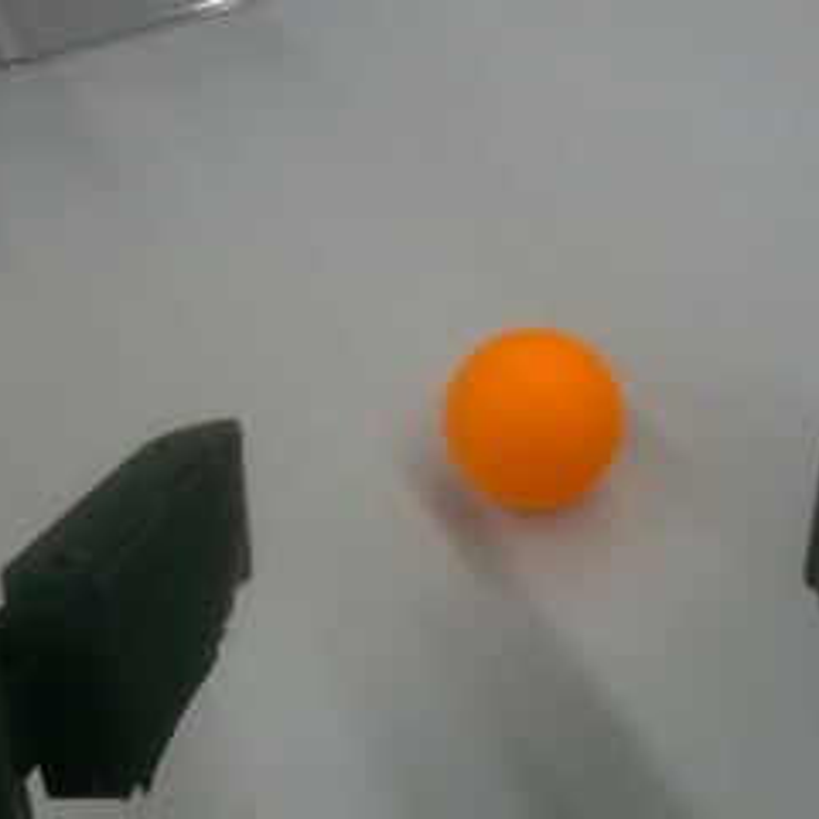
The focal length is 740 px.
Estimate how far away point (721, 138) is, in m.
0.269
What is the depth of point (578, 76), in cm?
29.2
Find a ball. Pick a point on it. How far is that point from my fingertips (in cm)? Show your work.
Where the fingertips would meet: at (518, 452), depth ~ 11.2 cm
Ball: at (530, 418), depth ~ 15.1 cm
Forward = object depth - fingertip depth = 15.1 - 11.2 = 3.9 cm
Right of the fingertips ~ 0.6 cm
Down from the fingertips ~ -0.5 cm
Straight-line distance = sqrt(forward**2 + right**2 + down**2) = sqrt(3.9**2 + 0.6**2 + (-0.5)**2) = 4.0 cm
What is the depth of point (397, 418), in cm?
19.5
